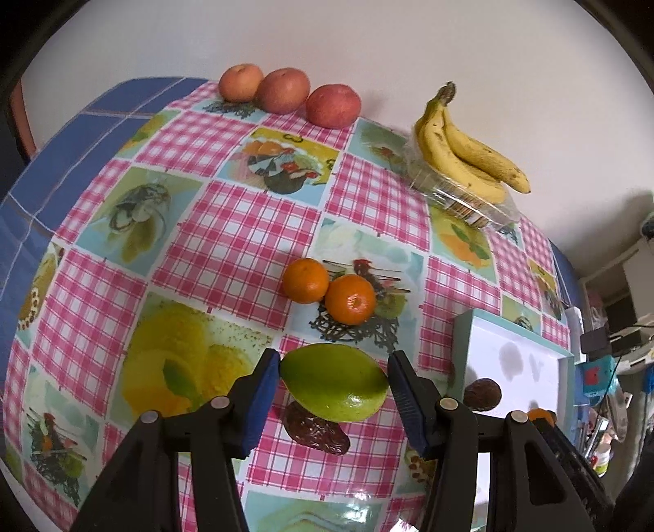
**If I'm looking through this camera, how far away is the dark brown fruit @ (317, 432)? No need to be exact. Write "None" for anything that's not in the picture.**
~6 inches

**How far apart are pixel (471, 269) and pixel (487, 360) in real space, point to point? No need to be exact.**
~4 inches

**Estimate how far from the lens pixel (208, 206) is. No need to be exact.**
~8 inches

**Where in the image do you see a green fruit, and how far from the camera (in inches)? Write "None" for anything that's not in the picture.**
(333, 383), 4 inches

